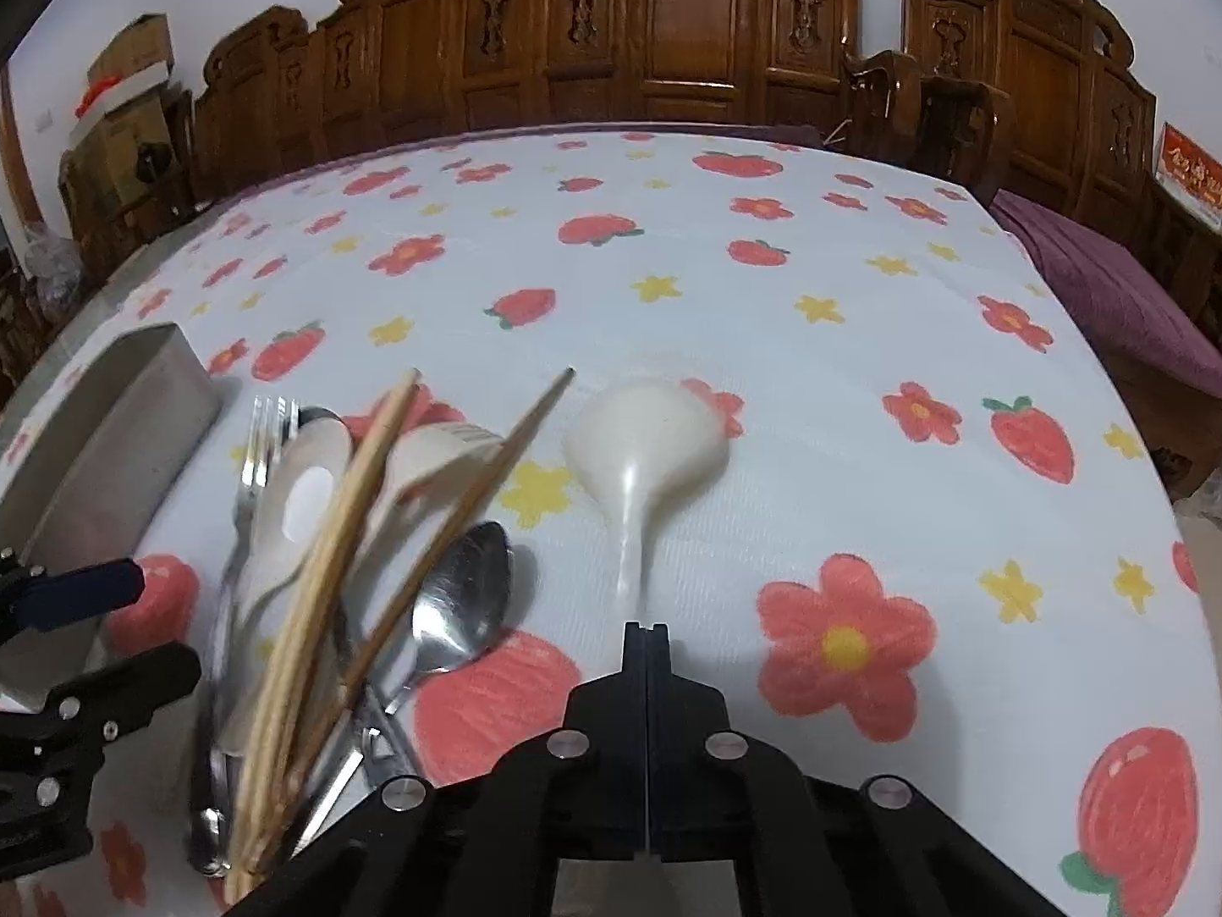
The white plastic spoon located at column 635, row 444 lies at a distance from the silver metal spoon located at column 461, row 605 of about 2.9in.
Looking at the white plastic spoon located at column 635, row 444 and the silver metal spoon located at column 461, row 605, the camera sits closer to the silver metal spoon.
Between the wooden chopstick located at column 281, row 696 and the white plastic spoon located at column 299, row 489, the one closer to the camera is the wooden chopstick.
